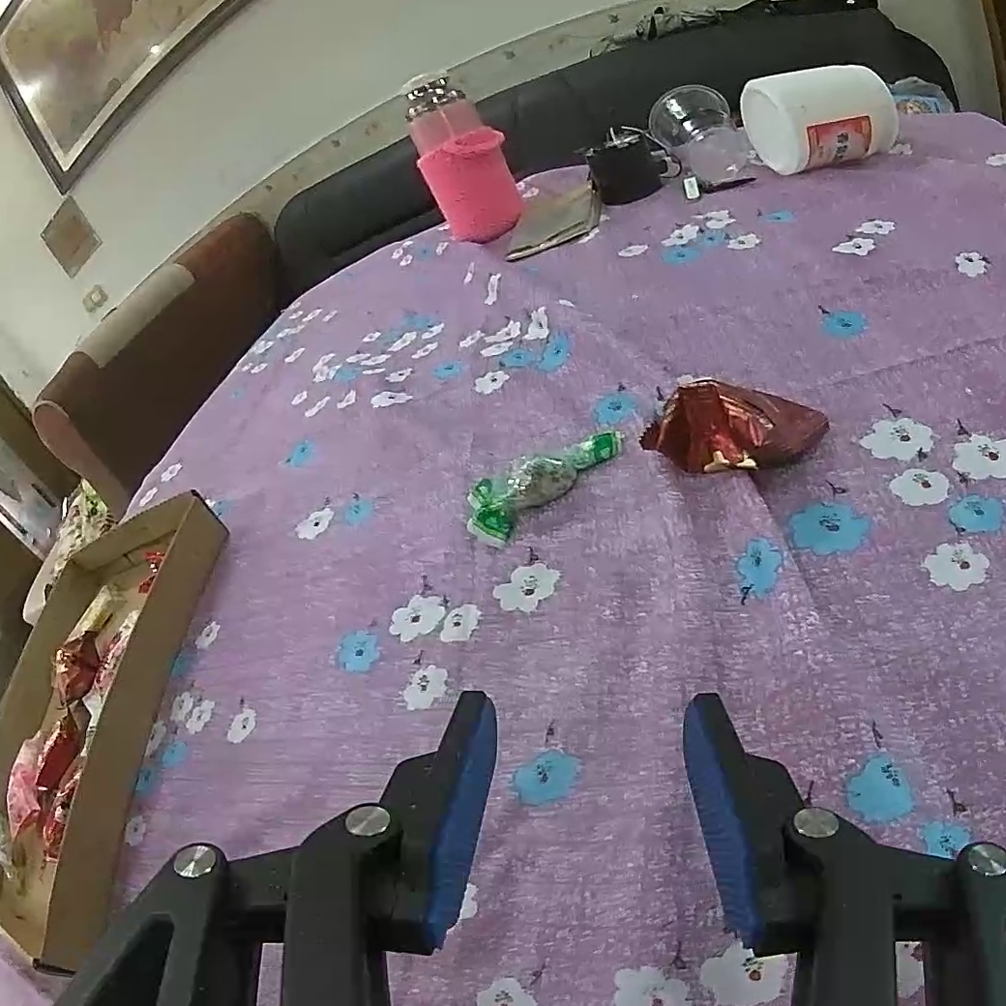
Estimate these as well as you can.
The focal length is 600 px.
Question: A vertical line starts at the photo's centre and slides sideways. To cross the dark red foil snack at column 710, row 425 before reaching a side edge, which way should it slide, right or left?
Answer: right

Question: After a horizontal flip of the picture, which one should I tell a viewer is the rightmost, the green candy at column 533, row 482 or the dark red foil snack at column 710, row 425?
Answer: the green candy

